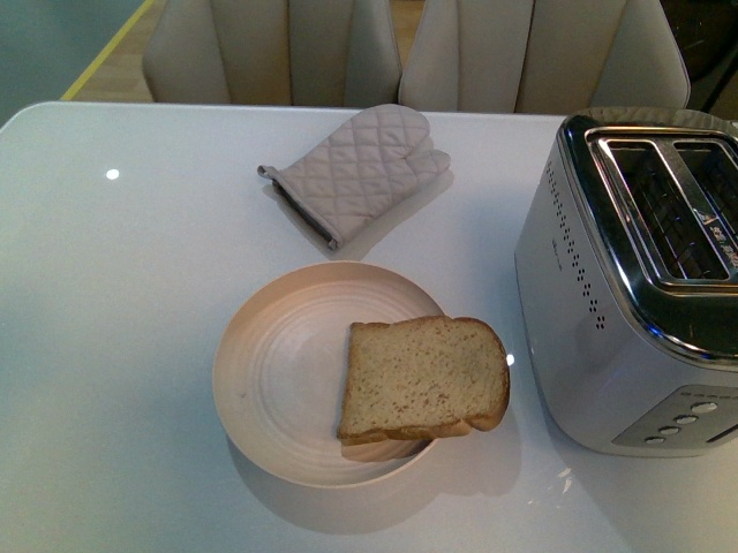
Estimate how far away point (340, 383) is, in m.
0.42
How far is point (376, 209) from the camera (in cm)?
55.3
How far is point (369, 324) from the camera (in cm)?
44.0
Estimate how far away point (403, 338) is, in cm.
41.8
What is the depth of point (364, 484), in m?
0.36
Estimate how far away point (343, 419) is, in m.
0.39
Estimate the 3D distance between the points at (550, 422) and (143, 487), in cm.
35.4
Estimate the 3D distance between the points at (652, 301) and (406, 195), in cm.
34.7
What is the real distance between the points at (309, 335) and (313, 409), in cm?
8.0
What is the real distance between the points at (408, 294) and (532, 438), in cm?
18.2
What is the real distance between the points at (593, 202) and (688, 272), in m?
0.08
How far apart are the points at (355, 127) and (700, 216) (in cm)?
44.9
